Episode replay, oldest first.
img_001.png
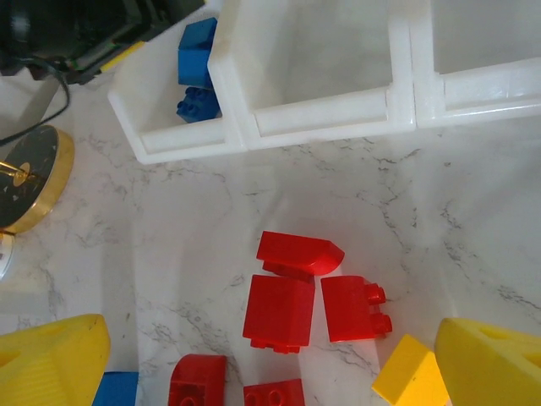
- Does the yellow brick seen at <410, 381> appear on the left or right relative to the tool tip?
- right
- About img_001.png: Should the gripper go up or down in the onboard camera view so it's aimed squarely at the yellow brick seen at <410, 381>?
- down
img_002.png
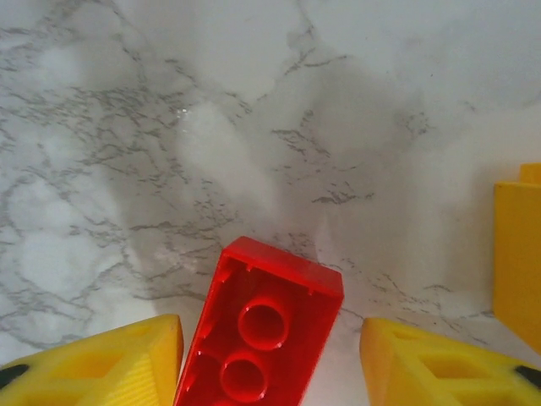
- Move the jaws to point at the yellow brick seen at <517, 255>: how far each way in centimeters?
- right: 6.0 cm and up: 2.7 cm
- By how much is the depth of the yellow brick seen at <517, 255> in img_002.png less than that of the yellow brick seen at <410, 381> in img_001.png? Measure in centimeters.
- 7.3 cm
